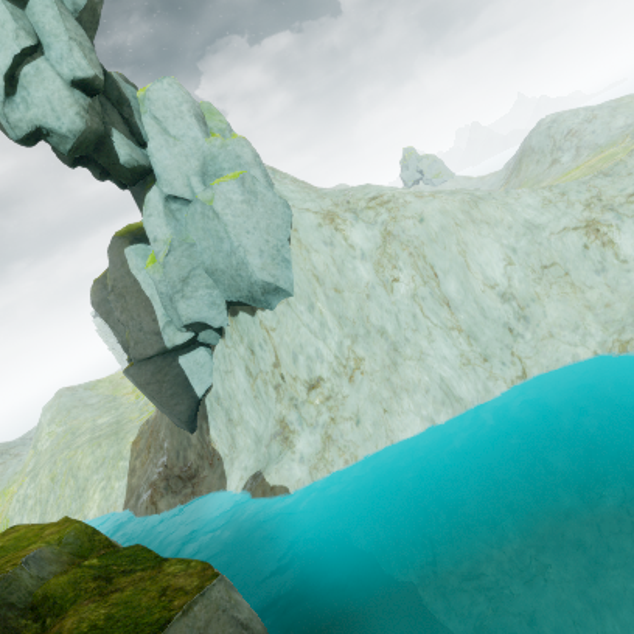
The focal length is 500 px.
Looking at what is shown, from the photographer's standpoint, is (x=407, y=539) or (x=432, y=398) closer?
(x=407, y=539)

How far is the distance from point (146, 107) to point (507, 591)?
85.6 feet

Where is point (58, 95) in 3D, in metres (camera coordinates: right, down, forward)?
(-9.79, -8.39, 20.93)

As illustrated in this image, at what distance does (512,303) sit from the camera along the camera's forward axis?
22.3 metres

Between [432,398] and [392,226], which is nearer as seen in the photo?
[432,398]

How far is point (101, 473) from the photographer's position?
37976 mm

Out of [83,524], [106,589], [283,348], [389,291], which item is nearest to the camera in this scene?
[106,589]

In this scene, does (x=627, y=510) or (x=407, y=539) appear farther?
(x=407, y=539)

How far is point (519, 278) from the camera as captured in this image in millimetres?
22492

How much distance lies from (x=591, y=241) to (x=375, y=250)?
32.1ft

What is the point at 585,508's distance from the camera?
58.6 feet

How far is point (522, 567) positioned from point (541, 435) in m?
5.38

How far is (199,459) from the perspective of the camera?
29.6 m

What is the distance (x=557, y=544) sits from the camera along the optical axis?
17.8 m

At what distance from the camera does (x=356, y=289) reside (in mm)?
24288

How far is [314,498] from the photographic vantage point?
73.1ft

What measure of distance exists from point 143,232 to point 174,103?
21.8 ft

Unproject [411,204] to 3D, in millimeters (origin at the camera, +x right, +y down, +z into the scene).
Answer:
(4703, -5466, 24611)

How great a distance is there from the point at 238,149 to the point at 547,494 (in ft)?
69.5

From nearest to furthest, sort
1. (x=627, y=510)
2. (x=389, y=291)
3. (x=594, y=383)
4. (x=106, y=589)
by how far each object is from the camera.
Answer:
(x=106, y=589), (x=627, y=510), (x=594, y=383), (x=389, y=291)

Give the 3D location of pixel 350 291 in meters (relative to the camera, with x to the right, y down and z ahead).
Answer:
(1.71, -1.18, 24.41)

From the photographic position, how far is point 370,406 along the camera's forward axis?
22.7 metres

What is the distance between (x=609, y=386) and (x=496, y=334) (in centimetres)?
520
